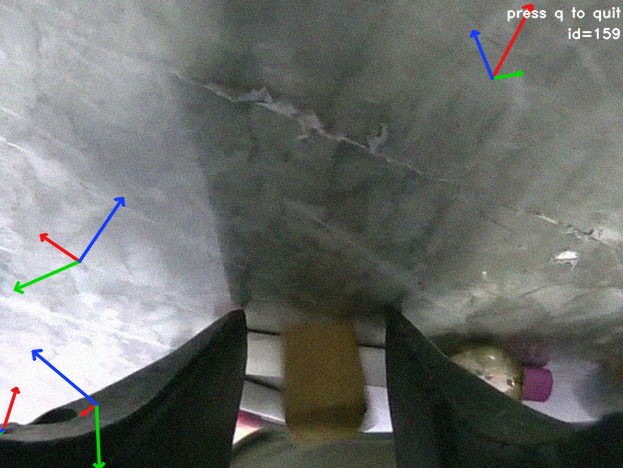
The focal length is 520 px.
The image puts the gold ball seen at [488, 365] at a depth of 148 mm.
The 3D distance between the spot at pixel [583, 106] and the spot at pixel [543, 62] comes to 11 mm.
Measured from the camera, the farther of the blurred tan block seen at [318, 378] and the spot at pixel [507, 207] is the blurred tan block seen at [318, 378].
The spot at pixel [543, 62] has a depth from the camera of 63 mm.
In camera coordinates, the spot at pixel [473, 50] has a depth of 62 mm.
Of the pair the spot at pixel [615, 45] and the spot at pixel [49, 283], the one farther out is the spot at pixel [49, 283].
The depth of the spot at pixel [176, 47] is 65 mm.
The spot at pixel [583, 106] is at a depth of 69 mm.
